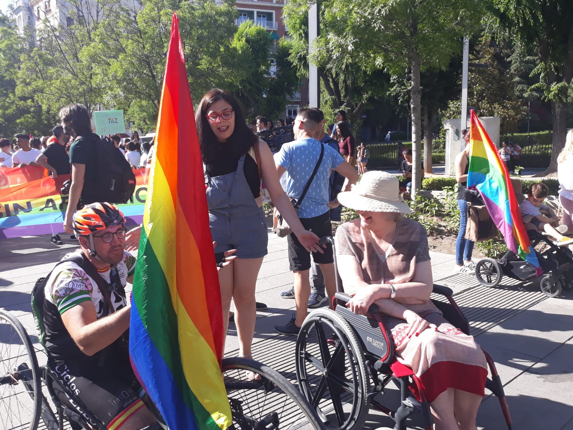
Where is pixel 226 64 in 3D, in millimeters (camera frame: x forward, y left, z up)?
(23029, 2633, 6572)

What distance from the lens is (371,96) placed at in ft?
100.0

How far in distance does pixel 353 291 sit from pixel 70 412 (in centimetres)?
158

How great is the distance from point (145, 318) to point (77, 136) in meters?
2.99

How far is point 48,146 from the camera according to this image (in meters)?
8.62

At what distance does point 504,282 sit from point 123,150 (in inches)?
450

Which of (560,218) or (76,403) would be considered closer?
(76,403)

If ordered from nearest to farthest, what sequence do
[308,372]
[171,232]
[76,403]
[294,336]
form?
[171,232] < [76,403] < [308,372] < [294,336]

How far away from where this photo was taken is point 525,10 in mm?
16151

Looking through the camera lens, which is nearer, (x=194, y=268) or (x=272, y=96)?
(x=194, y=268)

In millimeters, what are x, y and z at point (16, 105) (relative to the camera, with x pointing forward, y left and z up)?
(34999, 17884, 7244)

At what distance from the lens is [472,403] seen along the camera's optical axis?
8.29 ft

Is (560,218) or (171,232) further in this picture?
(560,218)

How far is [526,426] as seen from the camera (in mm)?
3114

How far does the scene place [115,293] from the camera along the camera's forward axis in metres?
2.66

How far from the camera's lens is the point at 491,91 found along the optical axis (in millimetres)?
30498

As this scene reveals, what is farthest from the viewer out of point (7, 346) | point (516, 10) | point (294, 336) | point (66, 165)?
point (516, 10)

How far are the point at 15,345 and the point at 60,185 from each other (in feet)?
20.3

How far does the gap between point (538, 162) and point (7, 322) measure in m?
26.1

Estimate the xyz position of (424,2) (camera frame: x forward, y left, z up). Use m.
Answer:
(9.95, -2.61, 4.01)

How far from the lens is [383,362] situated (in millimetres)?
2647

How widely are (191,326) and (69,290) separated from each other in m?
0.66

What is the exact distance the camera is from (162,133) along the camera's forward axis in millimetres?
2056
